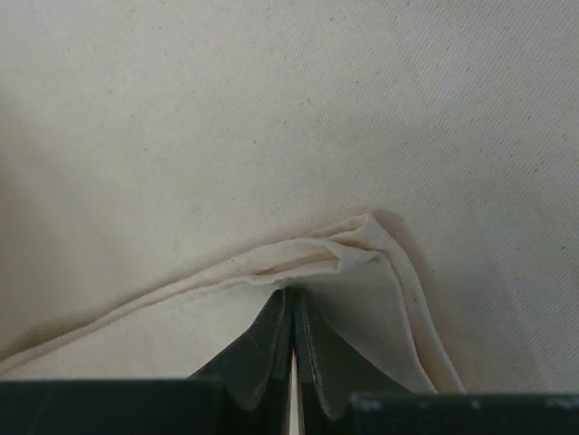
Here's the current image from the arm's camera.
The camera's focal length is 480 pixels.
i need the depth for the spot at [517, 348]
Answer:
11.5 centimetres.
What distance separates the spot at [76, 73] from the camera?
Answer:
15.7 centimetres.
Who is nearer to the camera, the spot at [539, 138] or the spot at [264, 11]?
Answer:
The spot at [539, 138].
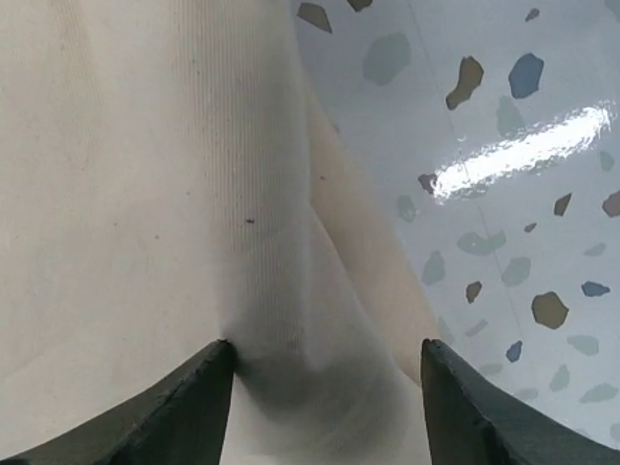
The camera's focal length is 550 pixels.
i need the depth for the spot at [241, 293]
Answer:
13.4 centimetres.
What distance separates the spot at [331, 431] from the camera?
Answer:
15.8 centimetres.
Who is nearer to the camera, the spot at [336, 270] or the spot at [606, 33]?
Answer:
The spot at [336, 270].
